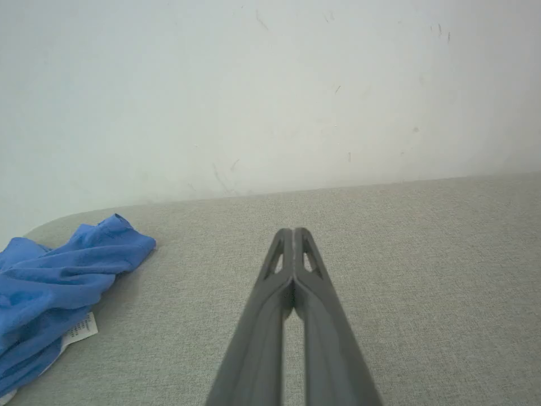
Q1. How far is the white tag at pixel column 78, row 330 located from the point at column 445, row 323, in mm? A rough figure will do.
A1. 312

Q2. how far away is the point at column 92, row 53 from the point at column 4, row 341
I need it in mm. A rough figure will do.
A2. 420

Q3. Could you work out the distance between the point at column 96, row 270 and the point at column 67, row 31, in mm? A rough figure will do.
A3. 389

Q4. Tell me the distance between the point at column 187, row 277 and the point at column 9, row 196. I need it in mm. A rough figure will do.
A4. 561

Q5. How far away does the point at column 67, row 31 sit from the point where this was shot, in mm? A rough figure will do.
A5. 432

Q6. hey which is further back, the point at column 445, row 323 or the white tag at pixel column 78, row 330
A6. white tag at pixel column 78, row 330

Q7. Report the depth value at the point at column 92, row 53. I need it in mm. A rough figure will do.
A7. 449

